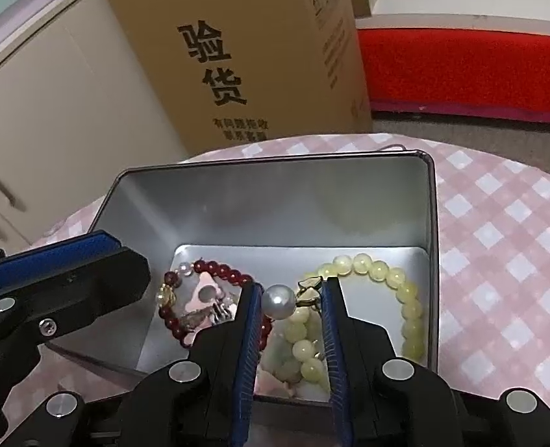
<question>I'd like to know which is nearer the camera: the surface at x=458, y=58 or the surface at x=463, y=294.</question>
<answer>The surface at x=463, y=294</answer>
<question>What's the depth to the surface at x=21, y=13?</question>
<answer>Roughly 679 millimetres</answer>
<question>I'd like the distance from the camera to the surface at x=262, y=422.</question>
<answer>Roughly 150 millimetres</answer>
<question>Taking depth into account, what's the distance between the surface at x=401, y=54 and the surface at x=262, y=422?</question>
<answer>Roughly 1086 millimetres</answer>
